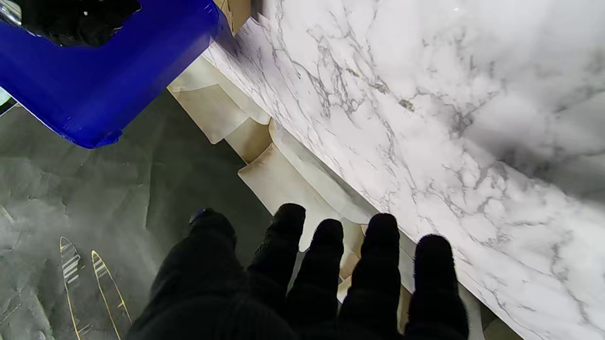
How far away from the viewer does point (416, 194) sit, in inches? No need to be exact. 12 in
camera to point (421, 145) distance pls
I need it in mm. 218 mm
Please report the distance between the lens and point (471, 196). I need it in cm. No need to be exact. 22 cm
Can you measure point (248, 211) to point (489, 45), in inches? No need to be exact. 27 in
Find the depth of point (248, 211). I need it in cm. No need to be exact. 74 cm
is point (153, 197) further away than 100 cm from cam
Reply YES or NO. NO
